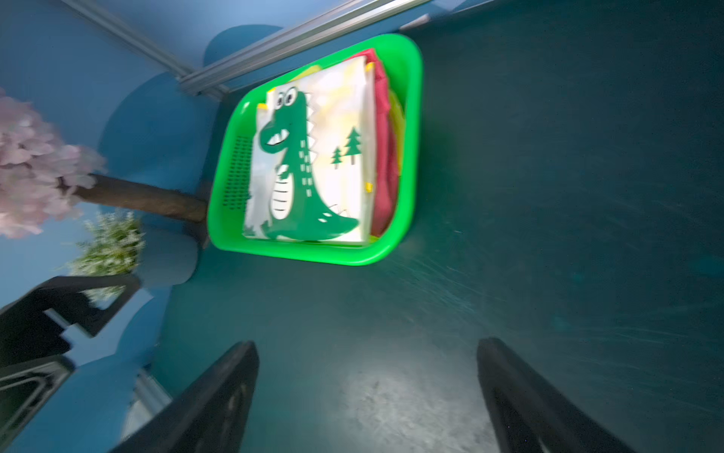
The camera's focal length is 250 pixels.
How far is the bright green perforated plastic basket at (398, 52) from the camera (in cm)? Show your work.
Real size ≈ 27.5 cm
Edge pixels: (305, 260), (328, 56)
Size in the image = √((328 − 305)² + (260 − 56)²) = 205 px
Distance from the camera = focal length × real size ÷ size in the image = 250 × 27.5 ÷ 205 = 33.5 cm
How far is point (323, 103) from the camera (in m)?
0.339
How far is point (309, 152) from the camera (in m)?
0.332
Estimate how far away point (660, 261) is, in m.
0.220
